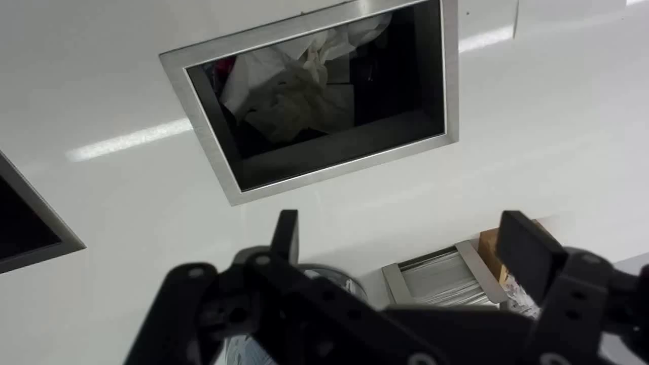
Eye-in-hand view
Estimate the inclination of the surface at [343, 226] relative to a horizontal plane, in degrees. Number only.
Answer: 0
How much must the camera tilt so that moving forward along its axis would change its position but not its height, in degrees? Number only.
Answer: 53
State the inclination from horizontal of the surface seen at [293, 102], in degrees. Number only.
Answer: 21
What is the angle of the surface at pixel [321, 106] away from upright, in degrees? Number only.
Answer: 57
